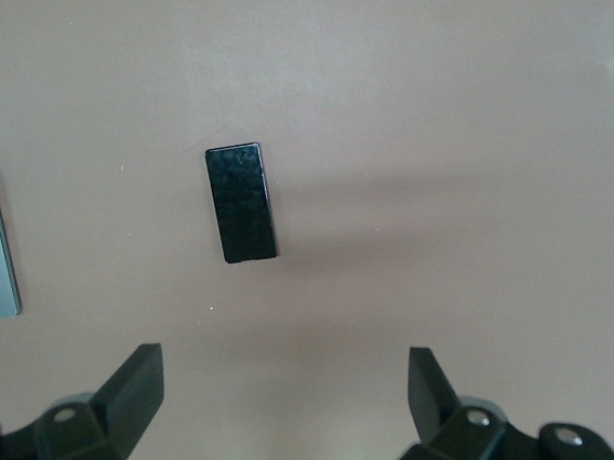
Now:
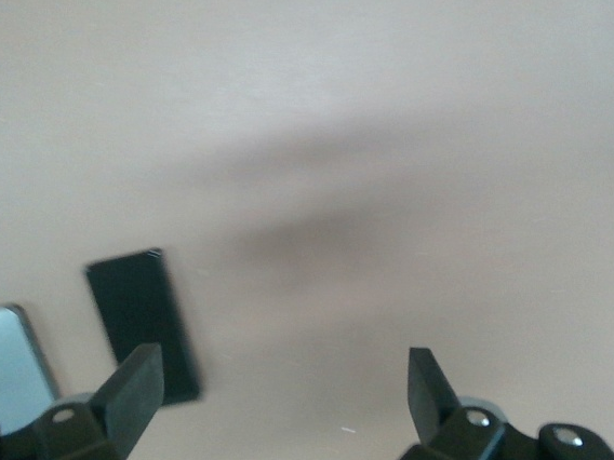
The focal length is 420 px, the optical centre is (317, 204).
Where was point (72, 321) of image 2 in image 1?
[25, 189]
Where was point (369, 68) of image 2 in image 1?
[255, 45]
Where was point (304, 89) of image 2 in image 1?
[209, 51]
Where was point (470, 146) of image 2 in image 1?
[321, 111]
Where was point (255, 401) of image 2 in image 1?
[146, 273]
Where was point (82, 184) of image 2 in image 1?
[48, 91]
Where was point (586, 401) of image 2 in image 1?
[391, 320]
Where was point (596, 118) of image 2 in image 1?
[413, 106]
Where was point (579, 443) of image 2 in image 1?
on the gripper
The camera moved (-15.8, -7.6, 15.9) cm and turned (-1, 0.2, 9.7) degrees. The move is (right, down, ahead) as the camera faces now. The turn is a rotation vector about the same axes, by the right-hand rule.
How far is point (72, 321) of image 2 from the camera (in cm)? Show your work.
In image 1: (25, 189)
Lens distortion: small
Corrected for the turn = (25, 189) rotated by (1, -0.2, -9.7) degrees = (24, 231)
Shift in y = 231 - 321 = -90 px
Pixels from centre = 231 - 204 = 27 px
Depth = (focal length * move down - pixels from centre * move ahead) / shift = (420 * (-7.6) - 27 * 15.9) / (-90) = (-3192 - 429.3) / (-90) = -3621.3 / (-90) = 40.2 cm
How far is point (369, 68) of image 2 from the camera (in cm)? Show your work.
In image 1: (255, 45)
Lens distortion: small
Corrected for the turn = (255, 45) rotated by (1, -0.2, -9.7) degrees = (226, 49)
Shift in x = 226 - 369 = -143 px
Pixels from centre = 226 - 317 = -91 px
Depth = (focal length * move right - pixels from centre * move ahead) / shift = (420 * (-15.8) - (-91) * 15.9) / (-143) = (-6636 - (-1446.9)) / (-143) = -5189.1 / (-143) = 36.3 cm
